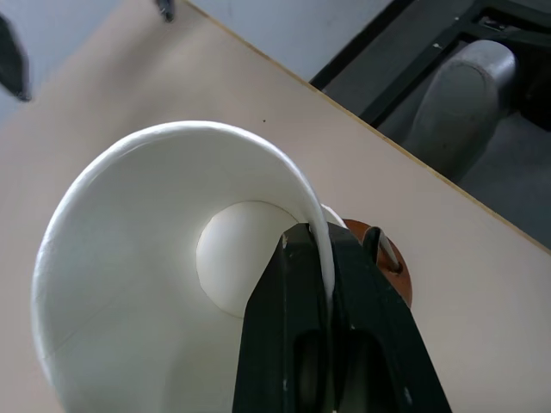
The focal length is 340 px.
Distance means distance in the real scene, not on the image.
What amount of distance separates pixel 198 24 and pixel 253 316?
0.442 meters

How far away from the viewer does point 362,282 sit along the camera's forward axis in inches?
2.47

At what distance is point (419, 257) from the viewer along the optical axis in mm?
237

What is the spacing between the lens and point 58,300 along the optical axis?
76mm

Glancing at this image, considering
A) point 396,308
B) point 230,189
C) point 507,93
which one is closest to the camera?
point 396,308

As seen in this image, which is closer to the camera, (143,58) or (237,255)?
(237,255)

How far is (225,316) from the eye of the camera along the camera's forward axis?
13.3cm

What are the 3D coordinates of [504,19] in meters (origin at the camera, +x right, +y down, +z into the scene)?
(0.560, -0.462, 0.818)

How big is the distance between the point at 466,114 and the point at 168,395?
16.61 inches

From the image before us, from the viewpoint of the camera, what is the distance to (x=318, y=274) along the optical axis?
65mm

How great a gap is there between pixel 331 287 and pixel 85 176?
0.186 feet

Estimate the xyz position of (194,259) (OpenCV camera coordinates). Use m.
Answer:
(-0.033, 0.021, 0.136)

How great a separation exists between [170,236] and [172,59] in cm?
36.4

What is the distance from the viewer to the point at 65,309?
7.7 cm

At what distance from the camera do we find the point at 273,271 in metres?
0.068

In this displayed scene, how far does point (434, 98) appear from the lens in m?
0.411

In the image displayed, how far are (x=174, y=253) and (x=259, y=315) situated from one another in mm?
72

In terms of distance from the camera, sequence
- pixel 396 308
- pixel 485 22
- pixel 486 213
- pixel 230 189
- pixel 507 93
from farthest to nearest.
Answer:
pixel 485 22, pixel 507 93, pixel 486 213, pixel 230 189, pixel 396 308

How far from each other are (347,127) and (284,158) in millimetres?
238

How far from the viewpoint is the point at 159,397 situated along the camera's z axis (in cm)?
8.7

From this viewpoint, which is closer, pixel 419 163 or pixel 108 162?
pixel 108 162

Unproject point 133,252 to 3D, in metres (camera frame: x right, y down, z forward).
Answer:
(-0.043, 0.013, 0.102)
